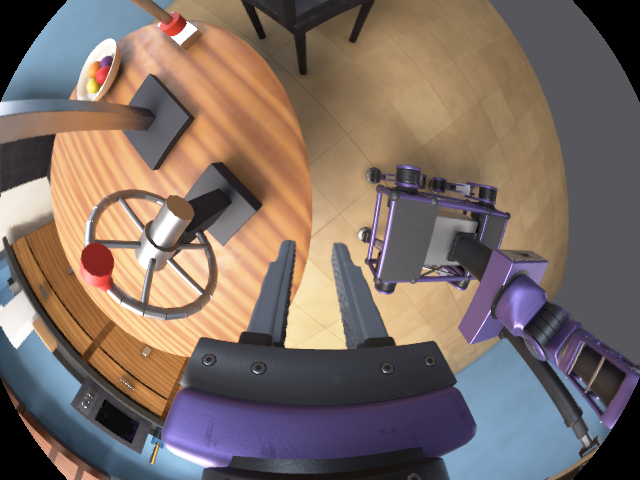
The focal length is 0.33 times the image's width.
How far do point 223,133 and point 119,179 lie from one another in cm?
32.7

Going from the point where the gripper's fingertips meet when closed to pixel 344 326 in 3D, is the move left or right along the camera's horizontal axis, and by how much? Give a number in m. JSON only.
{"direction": "right", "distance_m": 0.017}

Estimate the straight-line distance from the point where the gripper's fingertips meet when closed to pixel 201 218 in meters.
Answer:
0.161

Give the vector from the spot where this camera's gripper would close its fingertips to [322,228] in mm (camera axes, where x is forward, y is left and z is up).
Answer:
(1052, -19, 76)

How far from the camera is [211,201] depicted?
10.91 inches

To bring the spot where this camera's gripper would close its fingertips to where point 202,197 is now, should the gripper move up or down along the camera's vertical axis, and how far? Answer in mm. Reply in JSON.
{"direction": "up", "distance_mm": 69}

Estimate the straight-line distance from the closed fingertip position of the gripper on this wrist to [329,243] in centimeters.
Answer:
109.2

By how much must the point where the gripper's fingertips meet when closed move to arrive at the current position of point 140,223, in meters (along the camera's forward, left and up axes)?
(0.001, 0.190, 0.027)

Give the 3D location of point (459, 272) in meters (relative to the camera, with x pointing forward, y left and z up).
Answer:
(0.801, -0.634, -0.148)

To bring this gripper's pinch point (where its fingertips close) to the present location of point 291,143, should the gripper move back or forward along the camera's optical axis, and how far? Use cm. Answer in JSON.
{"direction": "forward", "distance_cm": 18.5}

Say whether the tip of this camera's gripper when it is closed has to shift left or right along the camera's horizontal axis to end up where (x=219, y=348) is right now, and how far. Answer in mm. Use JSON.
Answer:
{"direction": "left", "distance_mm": 26}

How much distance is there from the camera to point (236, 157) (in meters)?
0.356

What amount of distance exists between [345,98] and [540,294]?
1162 mm

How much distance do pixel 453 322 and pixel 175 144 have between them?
228.3 centimetres

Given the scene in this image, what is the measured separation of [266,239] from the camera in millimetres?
423

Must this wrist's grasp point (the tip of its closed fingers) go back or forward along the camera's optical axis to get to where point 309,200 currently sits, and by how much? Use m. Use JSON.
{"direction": "forward", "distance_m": 0.235}

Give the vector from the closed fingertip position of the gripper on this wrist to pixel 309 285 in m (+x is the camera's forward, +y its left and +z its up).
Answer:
(1.201, 0.065, -0.293)

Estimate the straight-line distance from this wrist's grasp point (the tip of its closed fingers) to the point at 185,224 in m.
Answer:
0.123

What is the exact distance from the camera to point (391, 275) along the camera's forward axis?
71.2cm

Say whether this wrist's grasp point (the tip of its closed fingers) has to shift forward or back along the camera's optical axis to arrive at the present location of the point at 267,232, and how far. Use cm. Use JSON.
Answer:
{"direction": "forward", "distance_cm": 24.9}
